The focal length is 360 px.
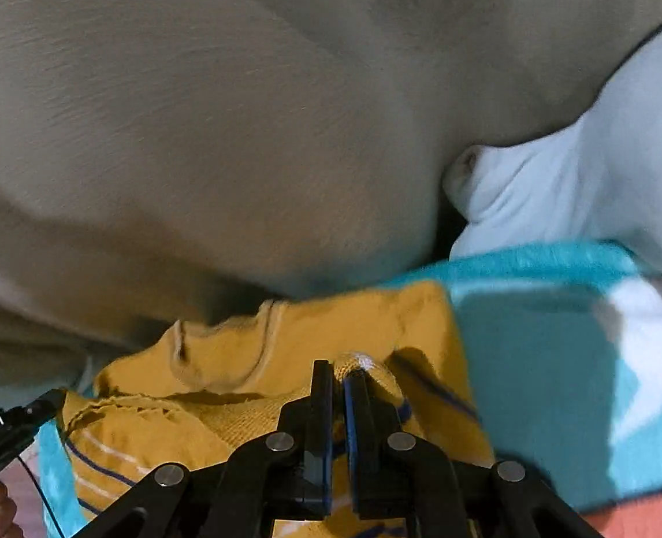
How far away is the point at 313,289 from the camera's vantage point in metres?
0.25

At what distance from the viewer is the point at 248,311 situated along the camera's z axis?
285 mm

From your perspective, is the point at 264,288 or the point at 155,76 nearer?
the point at 155,76

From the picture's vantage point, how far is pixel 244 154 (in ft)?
0.41

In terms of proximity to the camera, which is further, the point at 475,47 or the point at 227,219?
the point at 227,219

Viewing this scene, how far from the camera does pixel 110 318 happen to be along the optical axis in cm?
26.2

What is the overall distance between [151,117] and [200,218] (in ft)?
0.22

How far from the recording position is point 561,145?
16.2 centimetres

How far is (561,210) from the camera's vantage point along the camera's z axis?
166 mm

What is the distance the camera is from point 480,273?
18.2 cm

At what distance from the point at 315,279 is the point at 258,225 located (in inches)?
2.94

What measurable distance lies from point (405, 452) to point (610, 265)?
0.490 feet

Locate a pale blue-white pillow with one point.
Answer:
(655, 138)

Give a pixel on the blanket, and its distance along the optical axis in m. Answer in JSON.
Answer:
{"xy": [569, 370], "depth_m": 0.139}

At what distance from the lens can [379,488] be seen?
0.07 metres

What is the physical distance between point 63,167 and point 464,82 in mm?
163

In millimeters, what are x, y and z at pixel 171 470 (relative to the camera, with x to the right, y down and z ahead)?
(-36, 45, 64)

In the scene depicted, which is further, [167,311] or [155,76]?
[167,311]

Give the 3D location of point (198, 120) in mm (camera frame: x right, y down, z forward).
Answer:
(-44, -49, 104)
